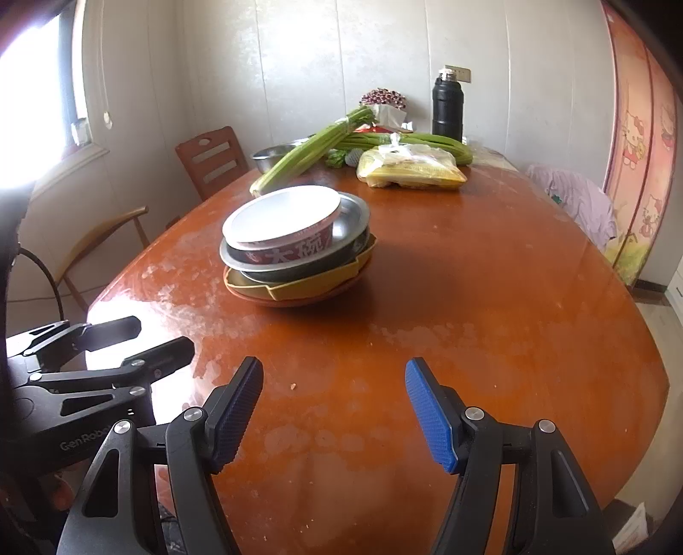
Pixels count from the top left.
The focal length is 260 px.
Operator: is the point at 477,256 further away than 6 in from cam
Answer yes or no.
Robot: Yes.
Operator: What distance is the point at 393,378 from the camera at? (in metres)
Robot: Around 0.186 m.
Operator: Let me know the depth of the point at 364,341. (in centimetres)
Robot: Maybe 21.5 cm.
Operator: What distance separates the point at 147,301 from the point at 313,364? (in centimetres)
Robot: Best guess: 24.7 cm.
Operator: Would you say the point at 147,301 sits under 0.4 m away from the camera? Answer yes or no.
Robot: Yes.
